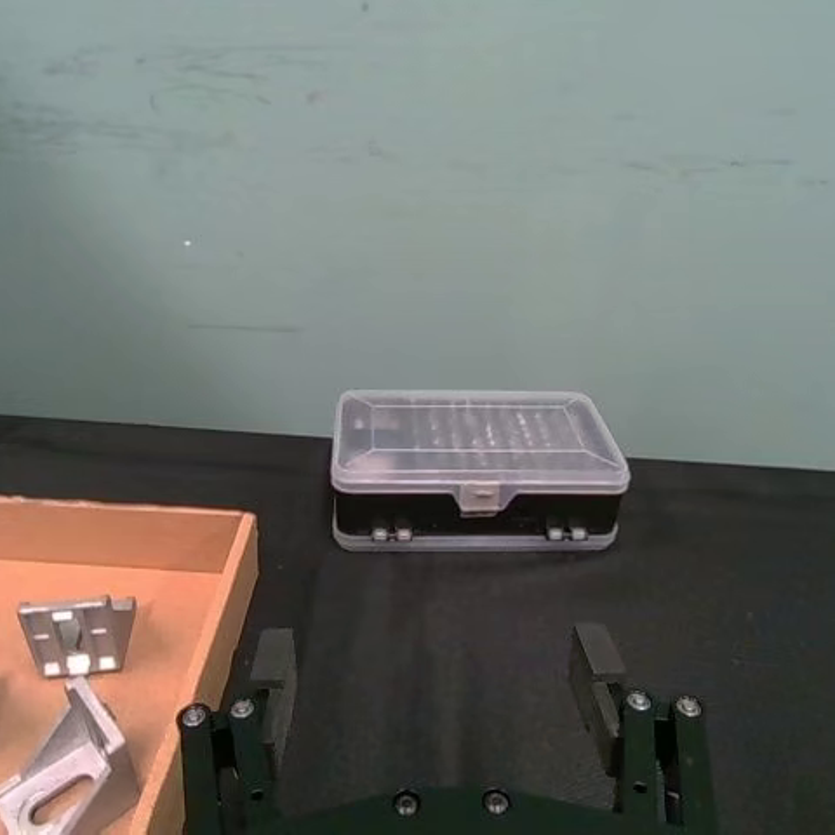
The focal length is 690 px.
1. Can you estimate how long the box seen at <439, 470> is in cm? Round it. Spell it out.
Fifteen centimetres.
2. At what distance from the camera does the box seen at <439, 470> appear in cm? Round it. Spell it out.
Thirty-five centimetres.
